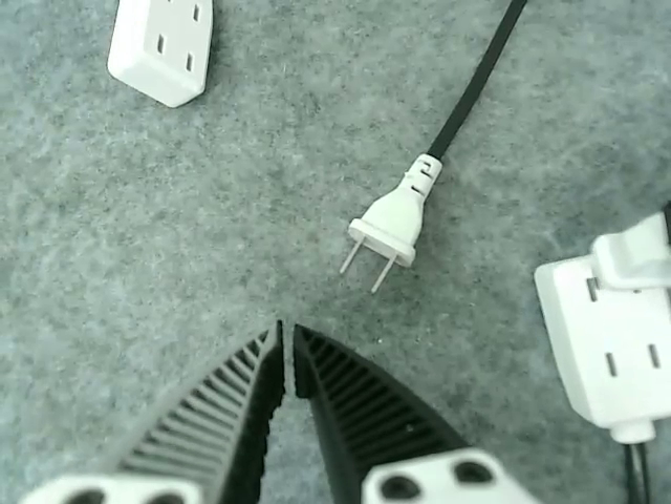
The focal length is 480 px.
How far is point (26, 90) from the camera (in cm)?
18.2
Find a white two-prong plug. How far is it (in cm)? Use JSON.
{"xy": [390, 226], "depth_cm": 14.7}
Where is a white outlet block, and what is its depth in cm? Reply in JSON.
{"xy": [609, 335], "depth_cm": 12.9}
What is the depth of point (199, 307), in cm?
15.8
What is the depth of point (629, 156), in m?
0.16
